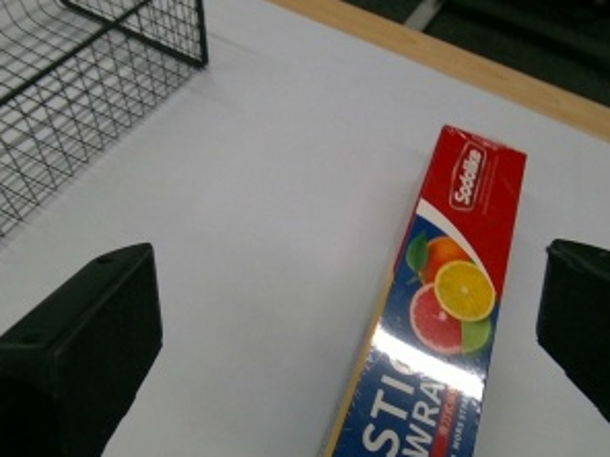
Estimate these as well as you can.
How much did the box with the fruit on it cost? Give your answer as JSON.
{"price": null, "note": "The photo can't tell us what the box cost."}
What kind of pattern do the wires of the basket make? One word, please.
Grid
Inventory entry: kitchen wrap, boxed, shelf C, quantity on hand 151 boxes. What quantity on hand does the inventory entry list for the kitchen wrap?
The entry lists 151 boxes on hand.
Which is closer to the camera if you compare the plastic wrap box at [433, 324] and the surface at [518, 396]?
the plastic wrap box at [433, 324]
Let me know the depth of the surface at [425, 301].
approximately 0.202 m
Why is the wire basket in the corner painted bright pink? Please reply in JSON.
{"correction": "The wire basket is not pink; it is black."}
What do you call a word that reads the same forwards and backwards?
A palindrome
